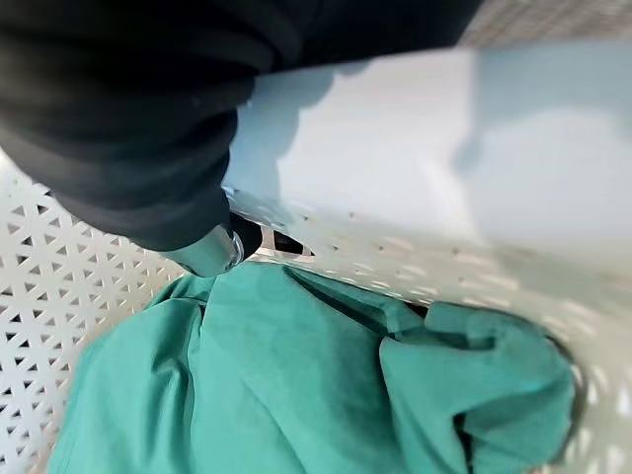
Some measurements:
Is it point (199,36) or point (179,223) that's farther from the camera?
A: point (199,36)
B: point (179,223)
Answer: B: point (179,223)
Camera-to-point (149,112) range?
A: 0.08 m
B: 0.05 m
C: 0.02 m
D: 0.03 m
Answer: B: 0.05 m
What depth would a depth sensor at the camera report for point (426,388)?
A: 0.06 m
B: 0.19 m
C: 0.11 m
D: 0.03 m
Answer: C: 0.11 m
Please give distance of point (426,388) from point (179,223).
A: 0.06 m
B: 0.16 m
C: 0.09 m
Answer: C: 0.09 m
distance camera point (603,453)
A: 0.09 m
B: 0.04 m
C: 0.38 m
D: 0.18 m
Answer: A: 0.09 m
